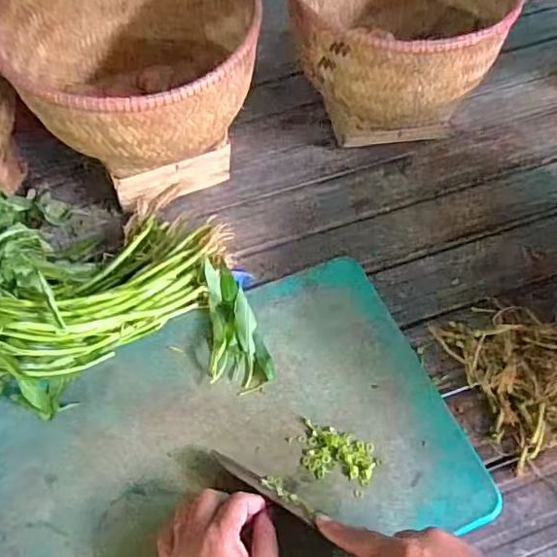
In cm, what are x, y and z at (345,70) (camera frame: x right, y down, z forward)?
(7.3, -22.5, 60.3)

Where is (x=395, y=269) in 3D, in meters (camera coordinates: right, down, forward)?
(0.130, -0.009, 0.611)

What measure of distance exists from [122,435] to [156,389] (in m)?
0.051

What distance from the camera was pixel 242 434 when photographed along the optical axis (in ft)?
1.642

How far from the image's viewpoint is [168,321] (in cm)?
57.7

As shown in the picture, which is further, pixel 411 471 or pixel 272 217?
pixel 272 217

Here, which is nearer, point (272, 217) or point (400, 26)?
point (272, 217)

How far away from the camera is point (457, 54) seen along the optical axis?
0.565 m

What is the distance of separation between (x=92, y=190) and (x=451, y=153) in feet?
1.541

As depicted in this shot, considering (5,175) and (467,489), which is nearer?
(467,489)

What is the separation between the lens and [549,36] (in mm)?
840

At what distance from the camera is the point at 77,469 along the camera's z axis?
0.495m

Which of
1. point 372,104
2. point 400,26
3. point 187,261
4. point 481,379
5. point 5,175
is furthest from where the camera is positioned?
point 400,26

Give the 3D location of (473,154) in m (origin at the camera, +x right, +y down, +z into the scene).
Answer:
(0.253, -0.161, 0.711)

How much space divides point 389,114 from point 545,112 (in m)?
0.246

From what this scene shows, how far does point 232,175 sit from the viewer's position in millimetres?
721

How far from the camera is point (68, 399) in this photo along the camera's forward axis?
0.536m

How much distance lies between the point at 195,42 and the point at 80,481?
0.518 meters

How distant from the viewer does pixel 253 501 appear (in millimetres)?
433

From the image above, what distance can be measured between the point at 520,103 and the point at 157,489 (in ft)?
2.197

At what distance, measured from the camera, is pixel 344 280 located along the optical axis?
1.956 ft

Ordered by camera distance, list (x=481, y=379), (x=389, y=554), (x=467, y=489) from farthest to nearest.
(x=481, y=379) → (x=467, y=489) → (x=389, y=554)

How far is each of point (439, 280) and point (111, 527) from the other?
40.1 centimetres
